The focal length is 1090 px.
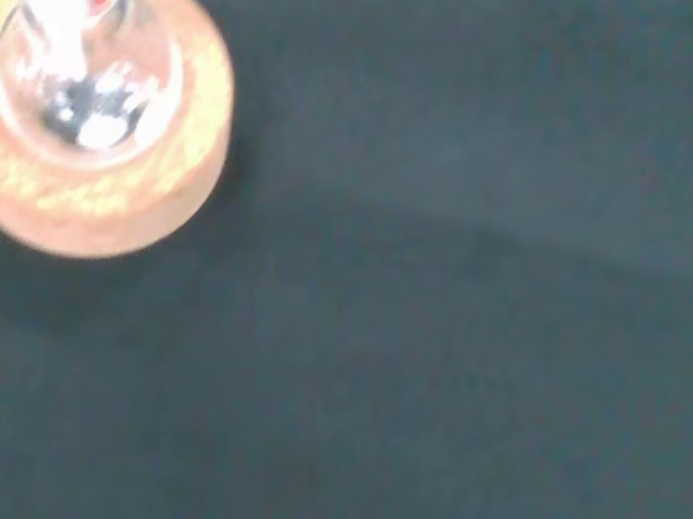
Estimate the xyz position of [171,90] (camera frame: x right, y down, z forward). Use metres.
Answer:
(-0.047, -0.046, 0.295)

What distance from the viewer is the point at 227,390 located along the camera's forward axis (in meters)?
0.302

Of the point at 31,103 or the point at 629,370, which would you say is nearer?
the point at 31,103

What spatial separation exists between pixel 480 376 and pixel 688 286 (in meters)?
0.072

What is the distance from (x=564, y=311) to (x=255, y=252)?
0.304ft

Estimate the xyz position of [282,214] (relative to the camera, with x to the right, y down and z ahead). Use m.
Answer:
(-0.019, -0.013, 0.322)

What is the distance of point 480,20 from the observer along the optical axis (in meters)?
0.356

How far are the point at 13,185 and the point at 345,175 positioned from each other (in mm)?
98

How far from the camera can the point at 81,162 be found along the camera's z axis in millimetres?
287

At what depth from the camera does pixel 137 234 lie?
11.85 inches

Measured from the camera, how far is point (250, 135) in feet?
1.079

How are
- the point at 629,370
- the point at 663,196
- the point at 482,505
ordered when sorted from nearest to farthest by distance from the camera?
1. the point at 482,505
2. the point at 629,370
3. the point at 663,196

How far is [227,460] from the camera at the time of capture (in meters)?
0.295

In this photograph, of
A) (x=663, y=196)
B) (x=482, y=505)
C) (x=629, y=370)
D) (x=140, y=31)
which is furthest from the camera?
(x=663, y=196)

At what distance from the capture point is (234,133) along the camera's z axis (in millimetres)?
328

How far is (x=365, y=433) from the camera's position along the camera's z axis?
11.98 inches

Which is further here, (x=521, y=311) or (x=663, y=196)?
(x=663, y=196)

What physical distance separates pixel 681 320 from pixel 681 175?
0.048 metres

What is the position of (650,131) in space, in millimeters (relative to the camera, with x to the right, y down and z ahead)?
(96, -40, 352)

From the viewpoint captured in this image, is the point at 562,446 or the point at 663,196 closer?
the point at 562,446

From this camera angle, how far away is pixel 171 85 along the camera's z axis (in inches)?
11.63

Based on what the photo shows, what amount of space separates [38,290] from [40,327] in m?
0.011

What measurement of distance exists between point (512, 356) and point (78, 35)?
0.150 meters
